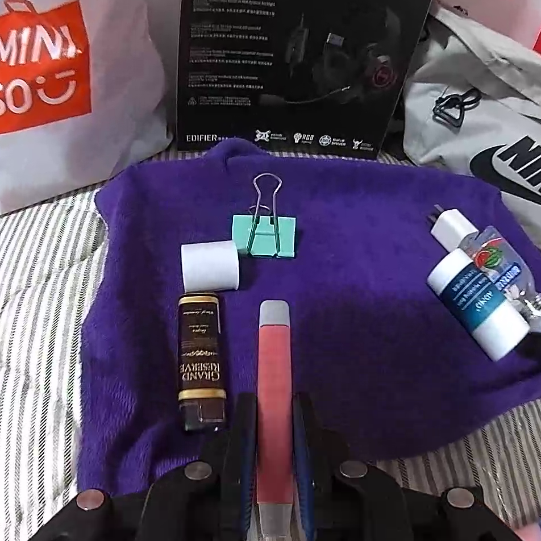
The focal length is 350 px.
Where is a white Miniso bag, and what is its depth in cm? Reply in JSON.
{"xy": [33, 79], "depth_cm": 13.8}
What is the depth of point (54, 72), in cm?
14.1
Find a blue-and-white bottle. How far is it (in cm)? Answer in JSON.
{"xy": [477, 300], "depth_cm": 19.5}
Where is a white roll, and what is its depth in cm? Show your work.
Pixel: (211, 265)
Edge pixels: (182, 269), (238, 264)
Size in pixels = √((238 − 182)² + (269 − 264)²) = 56 px
True size ≈ 3.1 cm
Depth = focal length × true size ÷ size in pixels = 350 × 3.1 ÷ 56 = 19.4 cm
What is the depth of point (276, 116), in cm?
28.3
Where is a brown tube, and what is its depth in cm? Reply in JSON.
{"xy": [201, 357], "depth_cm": 17.1}
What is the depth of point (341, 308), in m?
0.213
